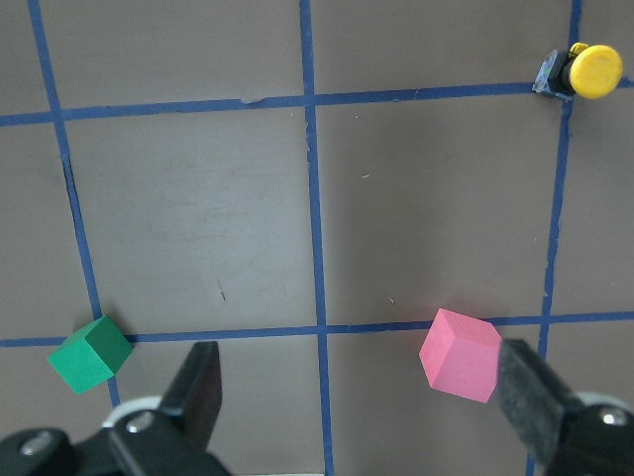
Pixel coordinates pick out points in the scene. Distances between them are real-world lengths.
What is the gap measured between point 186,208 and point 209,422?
35.9 centimetres

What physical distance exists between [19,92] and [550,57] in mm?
487

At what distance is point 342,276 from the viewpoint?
484 millimetres

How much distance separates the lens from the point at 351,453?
0.550 m

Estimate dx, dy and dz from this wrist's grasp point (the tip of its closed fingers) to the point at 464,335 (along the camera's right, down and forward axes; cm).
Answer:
(12.2, 5.6, 28.6)

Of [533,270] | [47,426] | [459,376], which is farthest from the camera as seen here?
[47,426]

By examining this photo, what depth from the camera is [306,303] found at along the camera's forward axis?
1.619ft

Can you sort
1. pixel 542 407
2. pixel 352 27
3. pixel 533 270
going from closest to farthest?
pixel 542 407, pixel 352 27, pixel 533 270

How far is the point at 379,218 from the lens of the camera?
465mm

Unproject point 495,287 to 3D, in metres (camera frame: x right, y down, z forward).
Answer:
(0.179, 0.053, 0.486)

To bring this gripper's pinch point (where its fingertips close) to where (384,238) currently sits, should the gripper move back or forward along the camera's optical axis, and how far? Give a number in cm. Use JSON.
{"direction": "forward", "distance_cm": 31.2}

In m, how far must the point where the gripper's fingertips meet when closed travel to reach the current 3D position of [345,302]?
0.335

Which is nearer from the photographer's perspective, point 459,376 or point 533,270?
point 459,376

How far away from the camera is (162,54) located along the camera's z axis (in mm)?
421

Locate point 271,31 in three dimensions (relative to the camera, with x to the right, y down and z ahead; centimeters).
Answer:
(-4.7, -18.4, 41.4)

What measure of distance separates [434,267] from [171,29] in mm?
338

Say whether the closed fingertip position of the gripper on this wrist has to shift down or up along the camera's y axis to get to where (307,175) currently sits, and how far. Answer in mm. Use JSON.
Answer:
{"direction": "up", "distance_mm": 99}

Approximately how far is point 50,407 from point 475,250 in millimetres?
509

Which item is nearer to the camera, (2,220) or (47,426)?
(2,220)

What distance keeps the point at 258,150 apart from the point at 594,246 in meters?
0.353

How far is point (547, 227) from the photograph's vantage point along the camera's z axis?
0.467 m

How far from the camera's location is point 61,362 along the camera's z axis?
45.6 centimetres

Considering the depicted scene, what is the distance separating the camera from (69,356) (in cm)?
45.4

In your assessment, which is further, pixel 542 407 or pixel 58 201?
pixel 58 201

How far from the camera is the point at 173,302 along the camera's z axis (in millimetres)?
494

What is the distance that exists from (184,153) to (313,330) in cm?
22.7

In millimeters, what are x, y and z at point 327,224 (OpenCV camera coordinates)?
(3, -12, 467)
